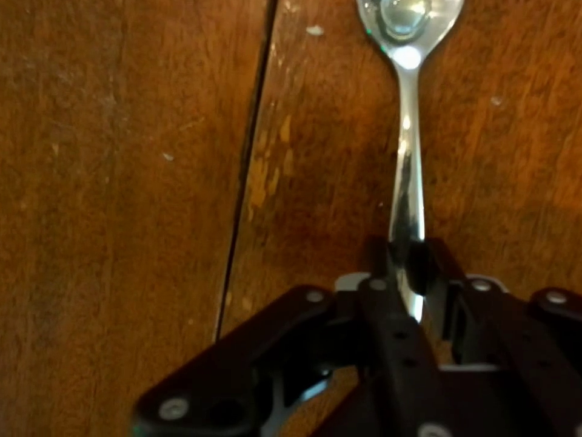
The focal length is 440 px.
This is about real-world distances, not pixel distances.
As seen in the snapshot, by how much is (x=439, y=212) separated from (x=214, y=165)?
3.58 inches

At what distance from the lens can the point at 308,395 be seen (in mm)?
118

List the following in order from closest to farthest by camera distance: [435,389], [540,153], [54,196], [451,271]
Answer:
1. [435,389]
2. [451,271]
3. [540,153]
4. [54,196]

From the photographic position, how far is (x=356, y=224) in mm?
178

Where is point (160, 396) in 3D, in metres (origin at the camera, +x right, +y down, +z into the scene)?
(-0.025, 0.034, 0.087)

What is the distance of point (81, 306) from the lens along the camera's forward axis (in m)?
0.195

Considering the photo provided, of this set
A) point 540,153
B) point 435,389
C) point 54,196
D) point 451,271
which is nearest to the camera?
point 435,389

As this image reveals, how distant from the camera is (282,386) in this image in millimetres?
111

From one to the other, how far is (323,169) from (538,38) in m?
0.092

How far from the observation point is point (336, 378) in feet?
0.632

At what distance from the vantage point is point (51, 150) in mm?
184

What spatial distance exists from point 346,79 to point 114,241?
114 millimetres

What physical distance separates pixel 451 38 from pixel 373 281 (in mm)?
98

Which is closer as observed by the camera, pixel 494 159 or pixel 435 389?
pixel 435 389

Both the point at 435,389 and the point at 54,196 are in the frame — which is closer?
the point at 435,389

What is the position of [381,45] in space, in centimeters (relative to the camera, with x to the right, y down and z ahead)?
(3.3, -6.4, 16.2)

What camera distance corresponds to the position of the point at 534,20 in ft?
0.516

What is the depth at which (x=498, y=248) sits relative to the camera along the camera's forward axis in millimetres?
174

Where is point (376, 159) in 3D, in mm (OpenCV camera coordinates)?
(33, -23, 172)

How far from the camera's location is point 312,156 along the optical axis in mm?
174

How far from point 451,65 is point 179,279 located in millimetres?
137

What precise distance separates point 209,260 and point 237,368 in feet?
0.317

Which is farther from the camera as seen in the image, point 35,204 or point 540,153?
point 35,204
